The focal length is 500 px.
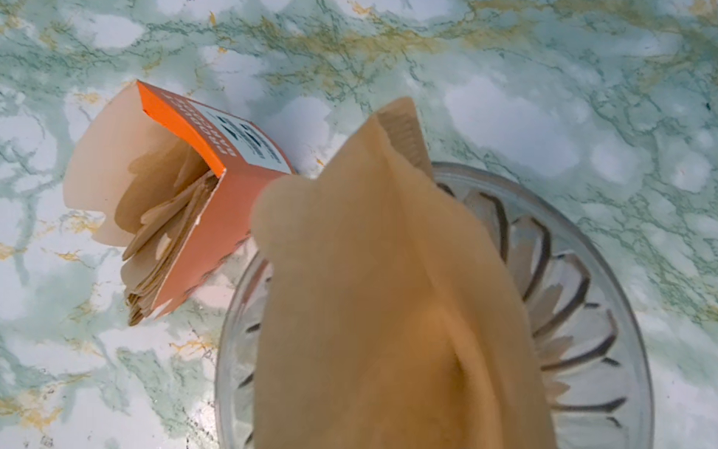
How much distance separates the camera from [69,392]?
35.0 centimetres

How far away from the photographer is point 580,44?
280 mm

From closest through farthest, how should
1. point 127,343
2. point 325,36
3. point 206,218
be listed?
point 206,218 → point 325,36 → point 127,343

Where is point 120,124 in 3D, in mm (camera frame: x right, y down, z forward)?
(-101, -41, 220)

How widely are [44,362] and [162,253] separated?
0.585ft

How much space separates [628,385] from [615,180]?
18.6 cm

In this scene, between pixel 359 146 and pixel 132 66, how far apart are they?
29.9 centimetres

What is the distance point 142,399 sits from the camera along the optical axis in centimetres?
33.7

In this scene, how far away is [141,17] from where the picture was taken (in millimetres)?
351

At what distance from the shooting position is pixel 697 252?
0.856 feet

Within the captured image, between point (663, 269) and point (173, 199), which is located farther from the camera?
point (663, 269)

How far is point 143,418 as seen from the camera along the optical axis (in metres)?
0.336

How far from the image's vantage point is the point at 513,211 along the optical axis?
0.412ft

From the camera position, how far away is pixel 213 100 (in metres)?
0.335

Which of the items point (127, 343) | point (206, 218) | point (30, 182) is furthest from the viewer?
point (30, 182)

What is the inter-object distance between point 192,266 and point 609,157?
236 millimetres

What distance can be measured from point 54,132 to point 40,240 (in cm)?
7.1

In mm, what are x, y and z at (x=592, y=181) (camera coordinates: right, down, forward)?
(136, -24, 275)

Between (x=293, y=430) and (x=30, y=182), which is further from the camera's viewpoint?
(x=30, y=182)

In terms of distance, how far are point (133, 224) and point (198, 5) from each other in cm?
15.9

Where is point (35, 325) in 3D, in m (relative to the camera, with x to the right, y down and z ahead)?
(-0.218, 0.063, 0.358)

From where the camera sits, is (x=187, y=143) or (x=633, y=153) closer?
(x=187, y=143)

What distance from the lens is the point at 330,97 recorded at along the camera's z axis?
0.315m
